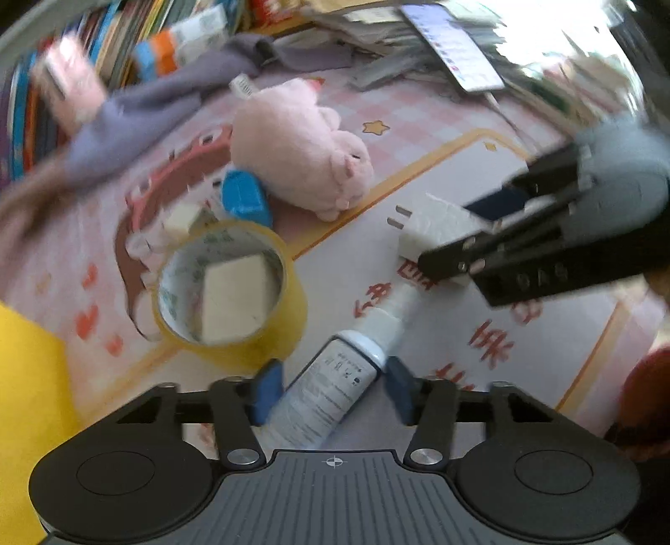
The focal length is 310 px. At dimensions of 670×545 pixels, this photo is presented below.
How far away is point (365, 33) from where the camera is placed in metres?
0.287

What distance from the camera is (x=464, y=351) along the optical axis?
169 millimetres

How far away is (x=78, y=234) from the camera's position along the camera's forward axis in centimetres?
26.3

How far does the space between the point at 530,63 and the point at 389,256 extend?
1.161 ft

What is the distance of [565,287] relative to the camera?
83 millimetres

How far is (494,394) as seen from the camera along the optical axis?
0.084 meters

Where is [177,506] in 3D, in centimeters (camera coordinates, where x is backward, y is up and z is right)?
(-4.1, -3.9, -2.9)

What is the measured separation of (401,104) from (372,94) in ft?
0.124

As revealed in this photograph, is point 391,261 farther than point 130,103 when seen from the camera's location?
No

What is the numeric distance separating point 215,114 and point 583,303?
0.423 m

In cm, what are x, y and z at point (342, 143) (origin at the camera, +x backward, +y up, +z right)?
(-18.8, 9.5, 0.4)

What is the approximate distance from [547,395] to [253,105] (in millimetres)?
261

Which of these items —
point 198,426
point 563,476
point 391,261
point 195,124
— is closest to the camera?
point 563,476

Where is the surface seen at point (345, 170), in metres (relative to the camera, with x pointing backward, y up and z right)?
(-0.182, 0.073, 0.006)

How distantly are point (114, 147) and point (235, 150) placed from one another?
220 millimetres

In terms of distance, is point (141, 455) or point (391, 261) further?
point (391, 261)

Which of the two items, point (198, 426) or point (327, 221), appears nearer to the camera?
point (198, 426)

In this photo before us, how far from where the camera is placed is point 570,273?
0.079m

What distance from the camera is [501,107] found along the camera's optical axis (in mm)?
272

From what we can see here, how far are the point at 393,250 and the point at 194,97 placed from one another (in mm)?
338

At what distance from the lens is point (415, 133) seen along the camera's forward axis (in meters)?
0.259

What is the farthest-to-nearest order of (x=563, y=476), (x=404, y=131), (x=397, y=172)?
(x=404, y=131) → (x=397, y=172) → (x=563, y=476)

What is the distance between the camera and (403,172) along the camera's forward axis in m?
0.237
